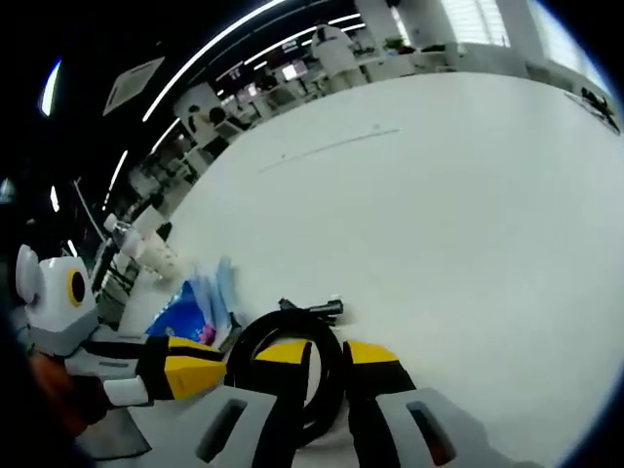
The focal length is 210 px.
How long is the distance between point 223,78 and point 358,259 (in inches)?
148.75

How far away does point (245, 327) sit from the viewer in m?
0.180

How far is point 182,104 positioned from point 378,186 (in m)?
5.379

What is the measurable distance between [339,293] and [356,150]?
0.238 m

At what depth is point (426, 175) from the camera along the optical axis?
0.669ft

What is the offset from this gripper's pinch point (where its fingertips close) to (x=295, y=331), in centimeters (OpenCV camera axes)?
(-3.0, 1.3, 2.0)

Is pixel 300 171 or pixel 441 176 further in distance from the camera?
pixel 300 171

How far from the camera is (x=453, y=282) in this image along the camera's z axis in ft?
0.417

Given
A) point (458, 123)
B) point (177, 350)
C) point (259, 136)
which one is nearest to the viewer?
point (177, 350)

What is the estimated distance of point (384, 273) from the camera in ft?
0.518

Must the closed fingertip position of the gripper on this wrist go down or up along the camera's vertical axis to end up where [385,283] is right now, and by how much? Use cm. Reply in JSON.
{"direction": "up", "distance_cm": 2.5}

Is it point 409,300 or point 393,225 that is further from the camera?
point 393,225

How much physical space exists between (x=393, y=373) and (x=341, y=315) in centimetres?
8.1

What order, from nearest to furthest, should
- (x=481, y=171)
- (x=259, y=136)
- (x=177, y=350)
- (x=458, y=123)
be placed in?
(x=177, y=350), (x=481, y=171), (x=458, y=123), (x=259, y=136)

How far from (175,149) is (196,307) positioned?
17.461 feet

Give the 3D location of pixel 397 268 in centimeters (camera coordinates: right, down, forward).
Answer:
(6.1, 2.0, 15.5)

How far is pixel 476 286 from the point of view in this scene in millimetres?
116

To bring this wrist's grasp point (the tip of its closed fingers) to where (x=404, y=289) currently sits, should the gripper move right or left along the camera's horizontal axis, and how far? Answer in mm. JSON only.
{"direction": "right", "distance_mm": 51}

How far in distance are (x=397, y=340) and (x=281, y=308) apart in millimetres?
97

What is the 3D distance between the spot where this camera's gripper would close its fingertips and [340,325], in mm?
20

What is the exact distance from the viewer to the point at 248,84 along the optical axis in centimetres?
243.4

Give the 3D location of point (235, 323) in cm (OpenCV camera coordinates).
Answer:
(-7.6, 7.1, 16.2)

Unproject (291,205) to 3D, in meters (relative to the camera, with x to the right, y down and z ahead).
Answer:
(-0.041, -0.052, 0.275)

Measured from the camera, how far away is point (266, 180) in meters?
0.367

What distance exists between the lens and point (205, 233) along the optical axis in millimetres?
351

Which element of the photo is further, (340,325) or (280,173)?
(280,173)

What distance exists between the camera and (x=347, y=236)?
199mm
